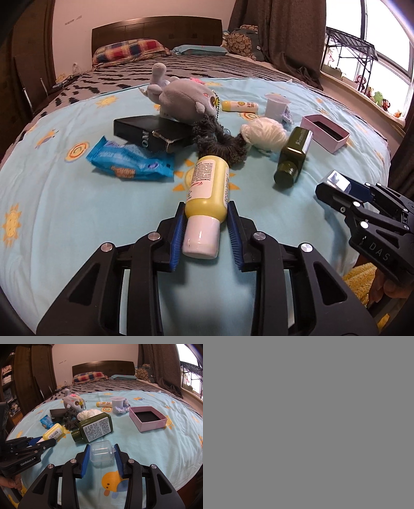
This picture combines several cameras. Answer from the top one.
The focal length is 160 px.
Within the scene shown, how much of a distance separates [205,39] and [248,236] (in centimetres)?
199.6

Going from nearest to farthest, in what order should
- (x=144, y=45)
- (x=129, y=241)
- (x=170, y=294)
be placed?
(x=170, y=294), (x=129, y=241), (x=144, y=45)

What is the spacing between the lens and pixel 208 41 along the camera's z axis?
56.13 inches

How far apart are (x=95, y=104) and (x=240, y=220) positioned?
1.387ft

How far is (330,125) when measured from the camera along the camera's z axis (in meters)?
0.230

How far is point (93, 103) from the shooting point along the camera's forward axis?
1.043ft

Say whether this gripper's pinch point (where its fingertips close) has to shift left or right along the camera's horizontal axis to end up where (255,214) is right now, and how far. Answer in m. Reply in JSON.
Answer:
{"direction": "right", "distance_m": 0.041}

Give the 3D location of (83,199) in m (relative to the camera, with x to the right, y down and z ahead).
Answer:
(-0.124, 0.033, 0.123)

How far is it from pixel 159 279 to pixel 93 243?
63mm

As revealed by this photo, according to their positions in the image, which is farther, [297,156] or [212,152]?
[212,152]

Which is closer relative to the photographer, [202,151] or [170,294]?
[170,294]

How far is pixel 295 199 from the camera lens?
0.137 metres

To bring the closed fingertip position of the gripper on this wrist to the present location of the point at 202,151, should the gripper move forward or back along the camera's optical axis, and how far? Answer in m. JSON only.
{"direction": "forward", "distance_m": 0.039}

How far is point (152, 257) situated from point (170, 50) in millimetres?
1836

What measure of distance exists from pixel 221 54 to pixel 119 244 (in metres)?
1.721

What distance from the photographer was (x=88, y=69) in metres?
1.082

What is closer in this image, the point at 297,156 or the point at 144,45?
the point at 297,156

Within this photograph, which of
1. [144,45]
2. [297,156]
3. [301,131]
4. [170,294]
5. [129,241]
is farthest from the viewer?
[144,45]

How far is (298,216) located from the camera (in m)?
0.123

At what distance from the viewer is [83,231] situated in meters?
0.099

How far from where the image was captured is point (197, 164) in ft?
0.441

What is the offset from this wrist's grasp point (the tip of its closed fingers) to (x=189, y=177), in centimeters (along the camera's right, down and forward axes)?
(-1.7, -2.4, 2.5)

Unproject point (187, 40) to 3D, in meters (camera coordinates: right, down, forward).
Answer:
(-0.216, -1.384, 1.334)

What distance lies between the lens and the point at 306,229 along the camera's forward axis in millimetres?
114

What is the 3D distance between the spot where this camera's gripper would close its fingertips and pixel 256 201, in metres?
0.045

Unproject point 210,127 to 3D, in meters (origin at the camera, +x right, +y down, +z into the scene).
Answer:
(0.003, -0.043, 0.171)

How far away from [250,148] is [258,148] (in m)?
0.012
